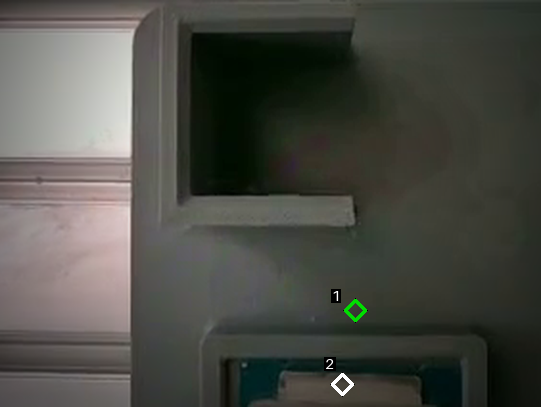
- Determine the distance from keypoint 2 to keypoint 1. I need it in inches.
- 0.7 in.
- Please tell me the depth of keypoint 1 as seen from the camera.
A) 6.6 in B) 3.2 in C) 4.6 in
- A
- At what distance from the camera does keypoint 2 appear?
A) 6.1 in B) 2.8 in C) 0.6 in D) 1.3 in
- A
